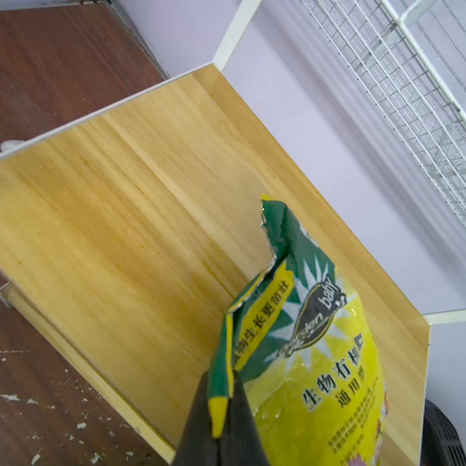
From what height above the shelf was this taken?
5.1 inches
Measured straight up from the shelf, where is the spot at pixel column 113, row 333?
0.0 inches
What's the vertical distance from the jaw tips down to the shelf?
1.4 inches
